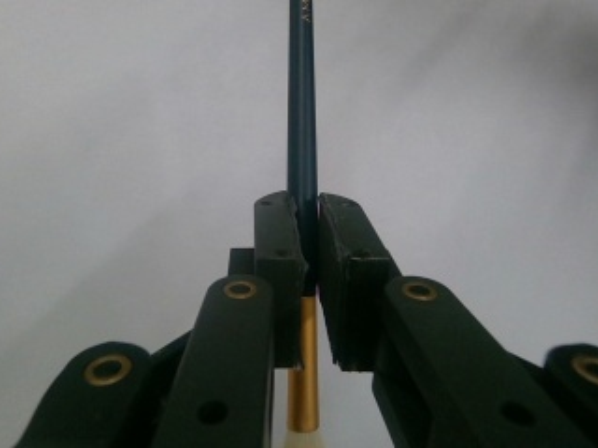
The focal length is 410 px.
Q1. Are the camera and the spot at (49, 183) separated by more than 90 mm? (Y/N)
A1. Y

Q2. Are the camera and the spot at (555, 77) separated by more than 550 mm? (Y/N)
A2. N

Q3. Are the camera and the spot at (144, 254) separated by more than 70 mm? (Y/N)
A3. Y

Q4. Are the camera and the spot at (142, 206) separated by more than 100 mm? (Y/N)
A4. Y

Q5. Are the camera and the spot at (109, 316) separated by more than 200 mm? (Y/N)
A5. N

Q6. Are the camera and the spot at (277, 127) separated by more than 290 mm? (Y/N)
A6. N

